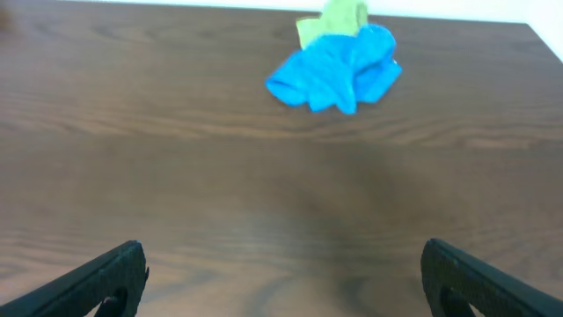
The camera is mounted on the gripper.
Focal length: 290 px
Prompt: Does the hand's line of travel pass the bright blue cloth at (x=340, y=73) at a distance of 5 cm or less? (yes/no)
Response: no

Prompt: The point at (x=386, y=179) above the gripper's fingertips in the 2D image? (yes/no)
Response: yes

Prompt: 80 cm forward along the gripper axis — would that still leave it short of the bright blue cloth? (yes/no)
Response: no

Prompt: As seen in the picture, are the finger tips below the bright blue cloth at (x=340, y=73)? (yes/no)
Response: yes

